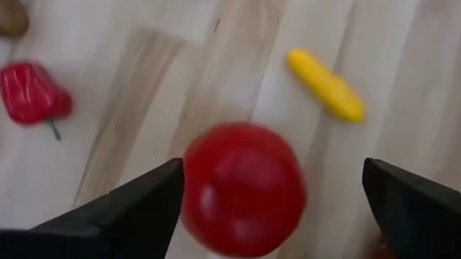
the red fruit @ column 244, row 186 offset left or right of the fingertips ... 13 mm left
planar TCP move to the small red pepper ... 118 mm left, 17 mm up
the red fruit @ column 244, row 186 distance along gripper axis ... 12 mm
